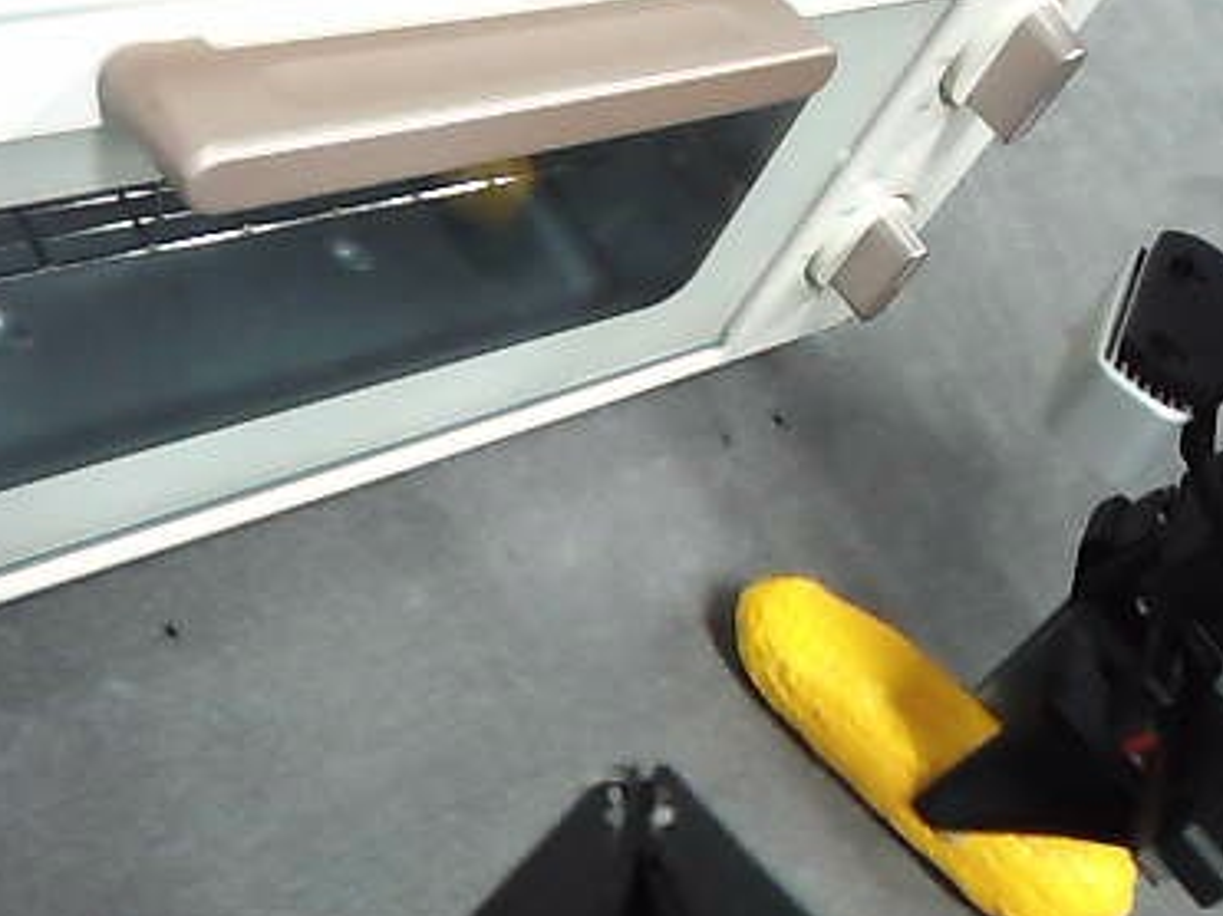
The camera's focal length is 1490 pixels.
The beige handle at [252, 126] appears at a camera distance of 21.7 cm.
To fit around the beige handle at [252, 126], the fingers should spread 2.4 cm.
